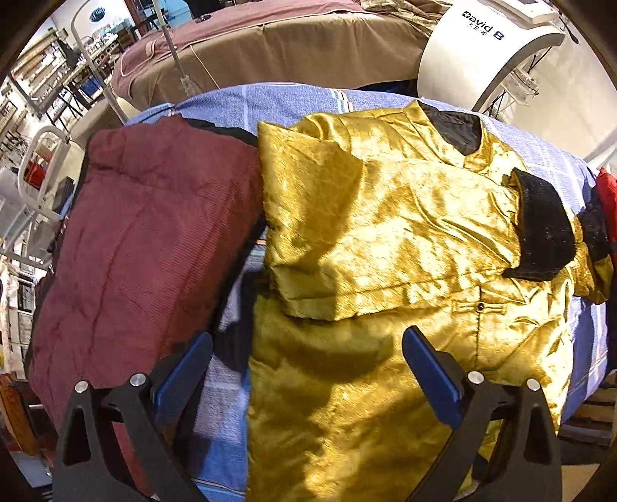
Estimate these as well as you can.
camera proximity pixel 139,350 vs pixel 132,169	Pixel 139,350
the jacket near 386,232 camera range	24.0cm
